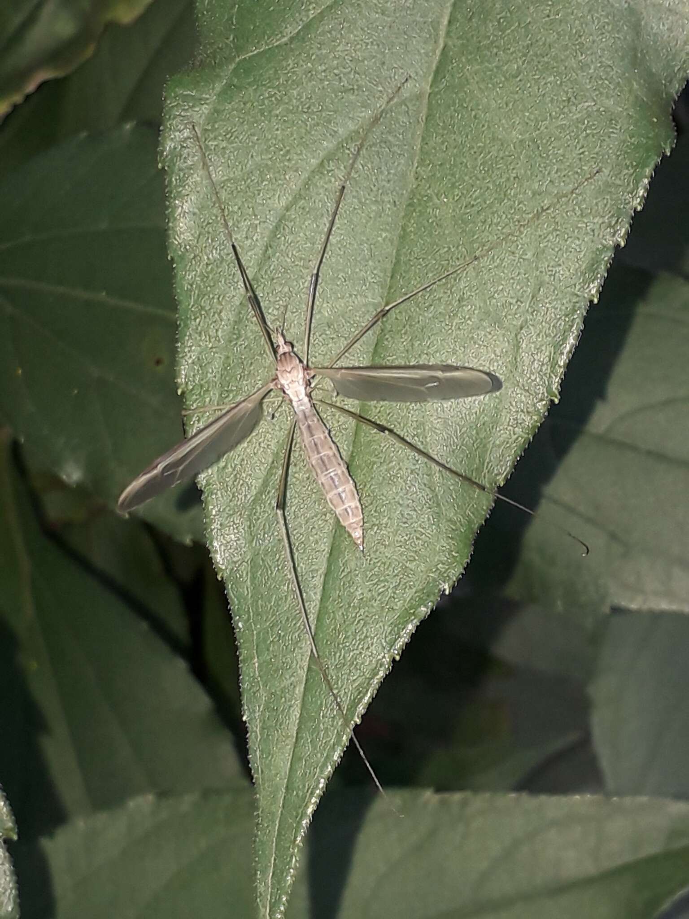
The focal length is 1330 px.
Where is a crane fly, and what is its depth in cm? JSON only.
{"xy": [305, 405], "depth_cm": 12.9}
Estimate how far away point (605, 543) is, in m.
0.170
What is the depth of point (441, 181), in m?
0.116
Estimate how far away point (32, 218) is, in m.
0.178
